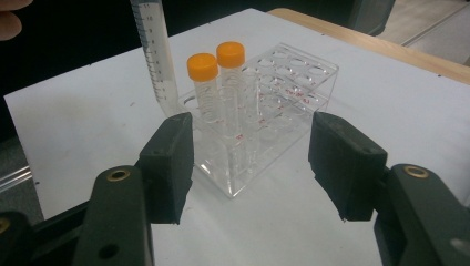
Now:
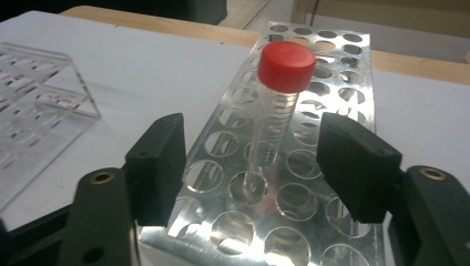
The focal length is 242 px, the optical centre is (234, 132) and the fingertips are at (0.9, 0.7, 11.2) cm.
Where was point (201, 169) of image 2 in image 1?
out of view
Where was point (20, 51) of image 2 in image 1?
[295, 53]
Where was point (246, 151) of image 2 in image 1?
out of view
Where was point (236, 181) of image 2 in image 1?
out of view
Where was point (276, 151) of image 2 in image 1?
out of view
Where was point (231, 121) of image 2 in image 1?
out of view
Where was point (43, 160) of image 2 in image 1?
[286, 144]
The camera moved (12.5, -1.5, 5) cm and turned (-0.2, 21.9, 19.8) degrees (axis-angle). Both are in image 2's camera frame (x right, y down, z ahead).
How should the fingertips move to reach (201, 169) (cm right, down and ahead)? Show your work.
In image 1: out of view, so can't triangulate
Estimated depth ≈ 12.7 cm
Right of the camera = (x - centre x) · depth / focal length = (201 - 234) · 12.7 / 242 = -1.7 cm
Down from the camera = (y - centre y) · depth / focal length = (169 - 132) · 12.7 / 242 = 1.9 cm
Offset = (right, down, depth) - fingertips = (-1.7, 1.9, 12.7) - (0.9, 0.7, 11.2) = (-2.6, 1.2, 1.5) cm
Between the fingers? maybe
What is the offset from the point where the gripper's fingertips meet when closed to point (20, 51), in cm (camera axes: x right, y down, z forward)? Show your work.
In image 1: (295, 53)
Lens distortion: small
Without the rotation = (295, 53) rotated by (0.2, -21.9, -19.8) degrees = (172, 52)
Disparity in x = 172 - 20 = 152 px
Pixels from centre = 172 - 234 = -62 px
Depth = (focal length · move right - pixels from centre · move ahead) / disparity = (242 · 12.5 - (-62) · 5) / 152 = (3025 - (-310)) / 152 = 3335 / 152 = 21.9 cm
Right of the camera ≈ -19.6 cm
Down from the camera ≈ -7.4 cm
Offset = (right, down, depth) - fingertips = (-19.6, -7.4, 21.9) - (0.9, 0.7, 11.2) = (-20.5, -8.1, 10.7) cm
Between the fingers? no
